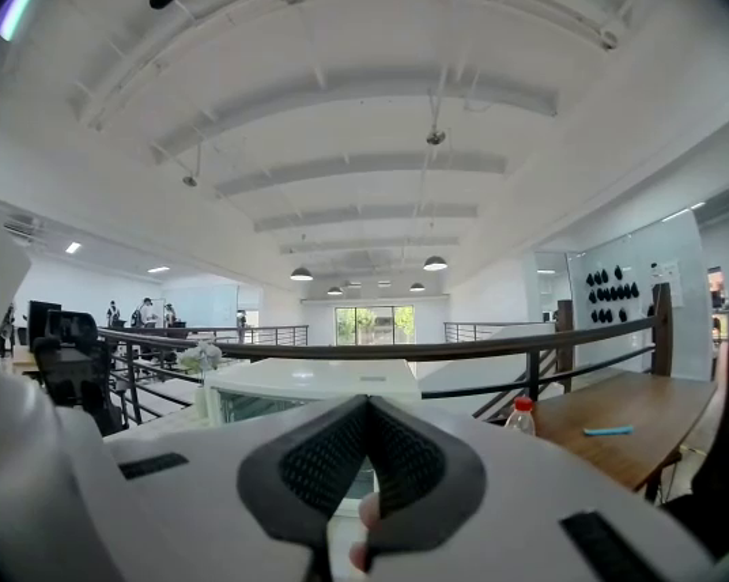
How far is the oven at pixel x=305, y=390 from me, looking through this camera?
About 0.32 m.
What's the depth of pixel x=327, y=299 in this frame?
About 6.68 m.
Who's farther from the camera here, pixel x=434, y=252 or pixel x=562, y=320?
Pixel x=434, y=252.
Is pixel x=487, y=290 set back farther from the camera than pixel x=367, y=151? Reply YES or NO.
YES.
